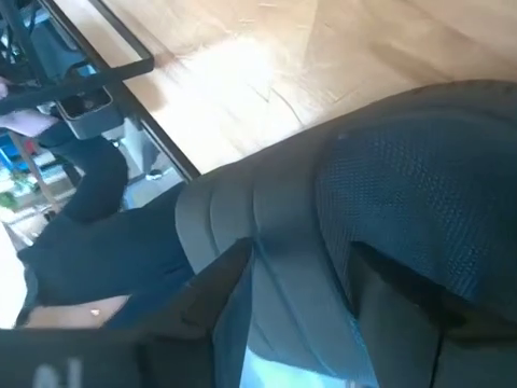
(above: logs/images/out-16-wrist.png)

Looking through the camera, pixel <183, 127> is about 10.6 inches away.
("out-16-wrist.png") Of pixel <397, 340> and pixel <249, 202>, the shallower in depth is pixel <397, 340>.
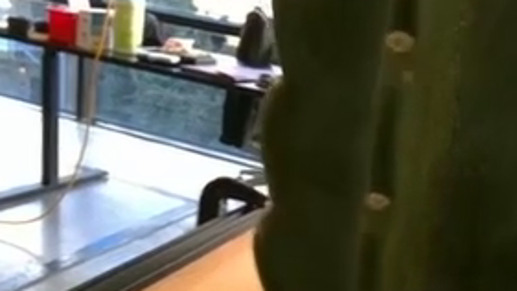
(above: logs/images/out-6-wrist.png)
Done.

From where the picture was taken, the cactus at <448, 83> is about 4.4 inches away.
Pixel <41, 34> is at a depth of 99.8 inches.
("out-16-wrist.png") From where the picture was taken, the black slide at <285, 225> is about 4.3 inches away.
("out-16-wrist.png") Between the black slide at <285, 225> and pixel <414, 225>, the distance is 1.5 inches.
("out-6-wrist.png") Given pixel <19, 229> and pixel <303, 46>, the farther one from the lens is pixel <19, 229>.
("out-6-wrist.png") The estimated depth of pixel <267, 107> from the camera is 5.0 inches.
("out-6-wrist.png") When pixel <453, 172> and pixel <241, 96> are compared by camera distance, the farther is pixel <241, 96>.
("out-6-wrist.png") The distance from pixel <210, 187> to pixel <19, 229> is 88.6 inches.
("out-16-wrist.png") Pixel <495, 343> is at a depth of 1.8 inches.
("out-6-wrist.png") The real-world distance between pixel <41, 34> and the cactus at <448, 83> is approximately 103.0 inches.
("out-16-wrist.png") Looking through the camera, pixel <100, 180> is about 24.5 inches away.
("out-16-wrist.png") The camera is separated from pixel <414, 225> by 3.5 inches.
